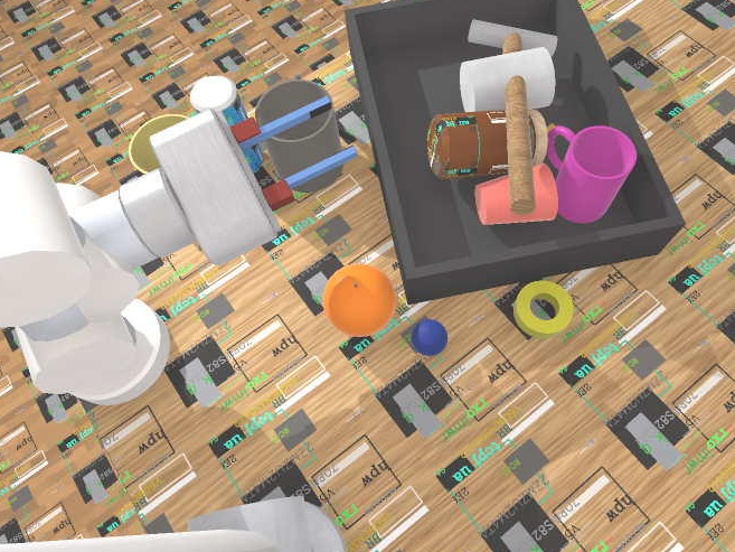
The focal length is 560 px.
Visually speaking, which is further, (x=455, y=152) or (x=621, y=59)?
(x=621, y=59)

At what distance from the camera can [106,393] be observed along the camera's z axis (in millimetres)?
603

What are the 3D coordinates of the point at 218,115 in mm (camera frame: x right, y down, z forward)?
(-139, -150, 529)

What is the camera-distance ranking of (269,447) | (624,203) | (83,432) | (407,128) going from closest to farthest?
(269,447) → (624,203) → (407,128) → (83,432)

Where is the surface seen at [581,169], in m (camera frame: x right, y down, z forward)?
(0.228, -0.113, 0.595)

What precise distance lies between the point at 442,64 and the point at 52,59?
1900mm

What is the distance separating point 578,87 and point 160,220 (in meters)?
0.57

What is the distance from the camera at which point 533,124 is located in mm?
642

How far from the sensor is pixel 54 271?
41.6 cm

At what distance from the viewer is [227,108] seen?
0.63 meters

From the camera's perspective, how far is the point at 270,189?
0.52 metres

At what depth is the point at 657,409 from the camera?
58.6 centimetres

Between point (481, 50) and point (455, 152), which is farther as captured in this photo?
point (481, 50)

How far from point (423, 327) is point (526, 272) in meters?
0.14

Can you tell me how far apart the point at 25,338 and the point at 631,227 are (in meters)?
0.61

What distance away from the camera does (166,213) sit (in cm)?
48.8

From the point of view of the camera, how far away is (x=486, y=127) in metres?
0.63
